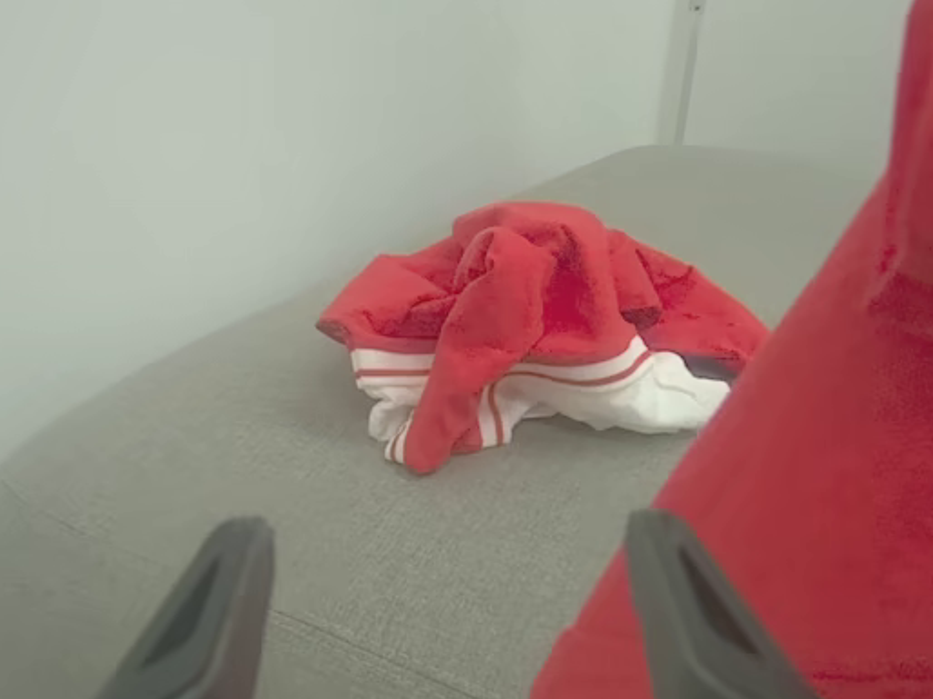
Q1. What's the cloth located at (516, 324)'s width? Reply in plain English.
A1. 10.2 cm, roughly.

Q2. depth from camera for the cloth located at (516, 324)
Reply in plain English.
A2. 40.7 cm from the camera.

